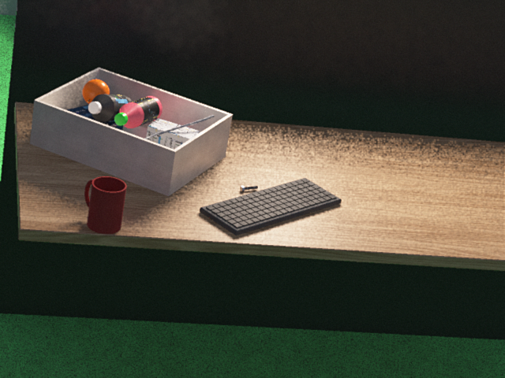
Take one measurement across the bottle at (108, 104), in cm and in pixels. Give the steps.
Physical size: about 6.7 cm
Endpoints: (97, 95), (117, 113)
Size in the image = sqrt((117 - 97)^2 + (113 - 95)^2) = 27 px
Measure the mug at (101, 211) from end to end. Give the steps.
Physical size: about 12.9 cm
Endpoints: (99, 232), (107, 177)
Size in the image = sqrt((107 - 99)^2 + (232 - 177)^2) = 56 px
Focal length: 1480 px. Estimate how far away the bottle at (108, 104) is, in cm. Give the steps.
Depth = focal length * physical size / size in the image = 1480 * 6.7 / 27 = 367.3 cm
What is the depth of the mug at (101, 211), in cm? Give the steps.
Depth = focal length * physical size / size in the image = 1480 * 12.9 / 56 = 340.9 cm
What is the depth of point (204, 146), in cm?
366.3
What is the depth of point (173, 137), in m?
3.683
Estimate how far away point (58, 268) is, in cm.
436.6
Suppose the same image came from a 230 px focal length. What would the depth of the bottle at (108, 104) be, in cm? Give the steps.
Depth = focal length * physical size / size in the image = 230 * 6.7 / 27 = 57.1 cm
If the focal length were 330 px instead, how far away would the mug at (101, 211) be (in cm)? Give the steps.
Depth = focal length * physical size / size in the image = 330 * 12.9 / 56 = 76.0 cm
